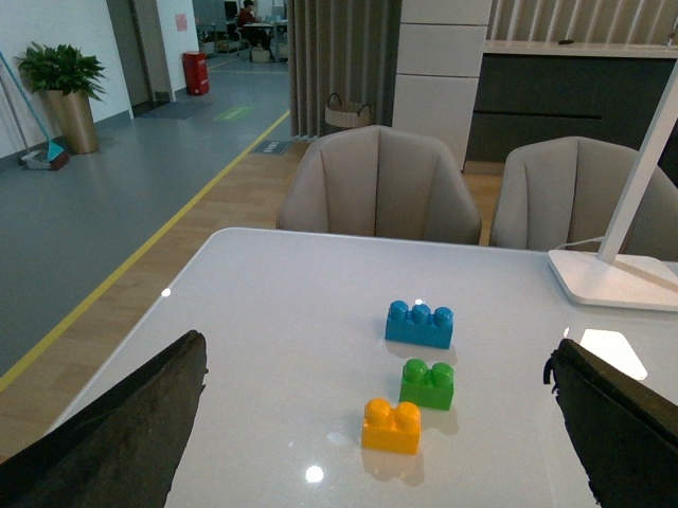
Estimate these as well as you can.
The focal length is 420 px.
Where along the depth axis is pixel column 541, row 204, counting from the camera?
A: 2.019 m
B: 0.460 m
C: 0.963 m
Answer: C
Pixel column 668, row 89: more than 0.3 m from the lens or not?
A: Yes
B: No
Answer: A
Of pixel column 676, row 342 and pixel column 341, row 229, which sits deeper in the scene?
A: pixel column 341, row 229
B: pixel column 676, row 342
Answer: A
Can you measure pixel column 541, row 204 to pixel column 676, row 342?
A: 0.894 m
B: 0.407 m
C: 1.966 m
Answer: B
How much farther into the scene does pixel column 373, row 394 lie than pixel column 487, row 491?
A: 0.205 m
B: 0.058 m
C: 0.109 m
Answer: C
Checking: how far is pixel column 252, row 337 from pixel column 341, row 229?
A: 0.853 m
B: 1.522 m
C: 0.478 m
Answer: C
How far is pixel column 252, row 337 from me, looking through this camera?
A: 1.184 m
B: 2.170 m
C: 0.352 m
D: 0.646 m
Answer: D
